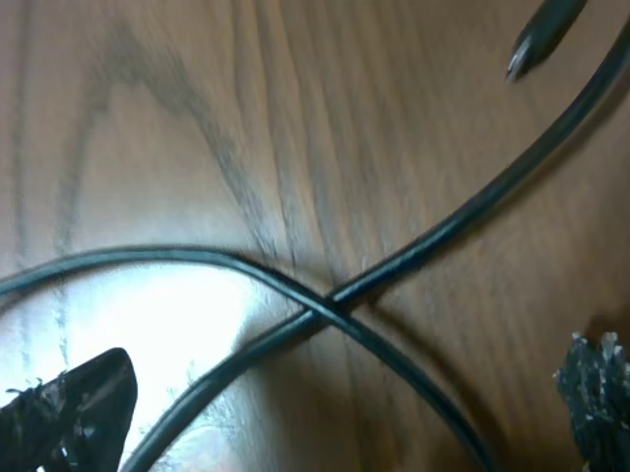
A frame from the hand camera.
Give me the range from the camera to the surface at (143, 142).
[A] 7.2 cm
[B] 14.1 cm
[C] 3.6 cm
B
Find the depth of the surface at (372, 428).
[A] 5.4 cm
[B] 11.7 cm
B
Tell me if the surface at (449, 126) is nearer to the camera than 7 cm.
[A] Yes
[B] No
B
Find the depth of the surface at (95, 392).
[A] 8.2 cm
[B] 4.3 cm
A
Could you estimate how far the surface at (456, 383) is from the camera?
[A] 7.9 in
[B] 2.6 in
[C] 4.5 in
C
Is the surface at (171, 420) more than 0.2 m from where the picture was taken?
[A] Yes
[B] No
B
